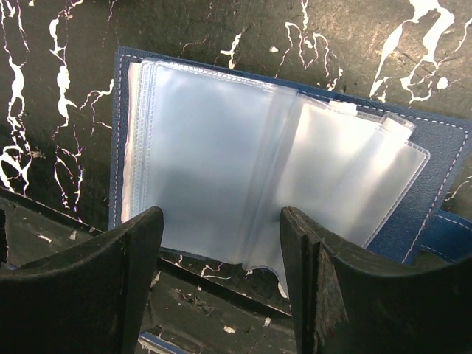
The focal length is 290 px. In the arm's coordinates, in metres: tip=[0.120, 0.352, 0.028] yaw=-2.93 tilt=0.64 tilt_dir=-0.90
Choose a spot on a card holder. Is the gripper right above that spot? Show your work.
Card holder: at (226, 149)
Going straight down, the gripper lands at: (223, 209)
Offset right in the image ≈ 0.003 m
Offset up in the image ≈ 0.033 m
Image right, in the arm's axes = (cos(yaw), sin(yaw)) = (cos(-2.93), sin(-2.93)) = (-0.978, -0.210)
Image up, in the arm's axes = (-sin(yaw), cos(yaw)) = (0.210, -0.978)
Move = offset right × image right + offset up × image up = 0.003 × (-0.978, -0.210) + 0.033 × (0.210, -0.978) = (0.004, -0.033) m
Target = tip + move = (0.120, 0.352) + (0.004, -0.033) = (0.124, 0.319) m
Length of the move = √(0.004² + (-0.033)²) = 0.033 m
Lined up (within 0.02 m)? 0.033 ≥ 0.02, so no
